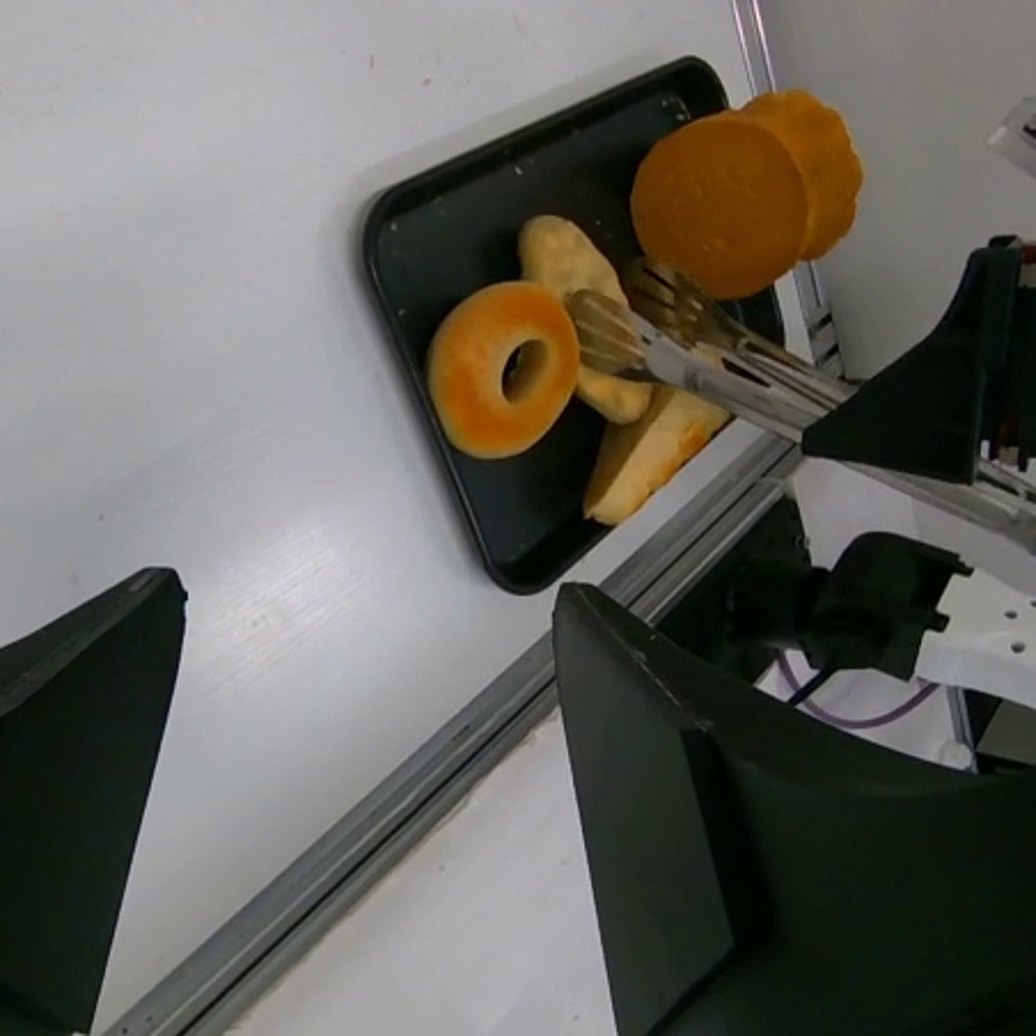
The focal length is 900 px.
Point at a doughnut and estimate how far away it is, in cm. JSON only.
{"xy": [498, 404], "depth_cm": 47.5}
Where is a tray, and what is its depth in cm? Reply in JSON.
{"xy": [441, 228], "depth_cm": 49.5}
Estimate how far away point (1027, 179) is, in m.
0.664
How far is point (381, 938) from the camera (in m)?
0.484
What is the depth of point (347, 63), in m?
0.456
